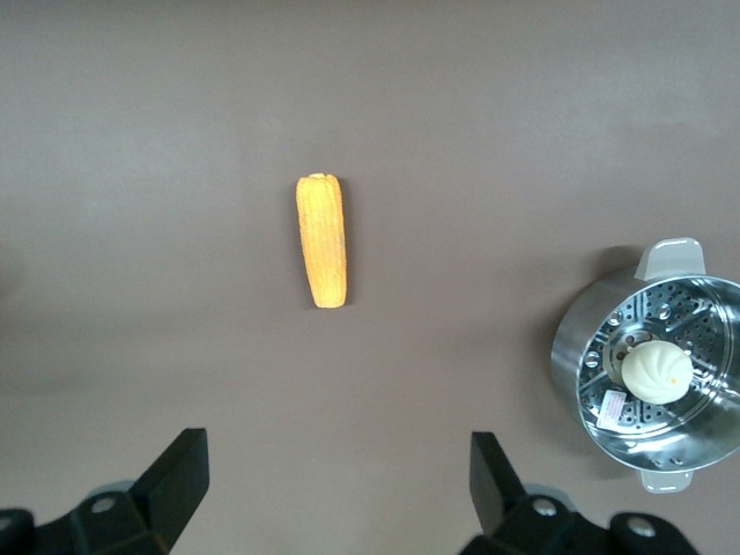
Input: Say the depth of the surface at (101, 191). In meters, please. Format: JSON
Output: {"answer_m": 0.528}
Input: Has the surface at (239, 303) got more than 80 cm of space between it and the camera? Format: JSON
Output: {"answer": false}
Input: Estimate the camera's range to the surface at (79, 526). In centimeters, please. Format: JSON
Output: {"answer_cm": 9.9}
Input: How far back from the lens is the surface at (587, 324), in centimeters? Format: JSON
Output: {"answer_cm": 51.4}
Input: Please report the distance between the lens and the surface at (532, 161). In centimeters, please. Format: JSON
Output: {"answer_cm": 52.9}
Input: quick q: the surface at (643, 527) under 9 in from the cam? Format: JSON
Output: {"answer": true}
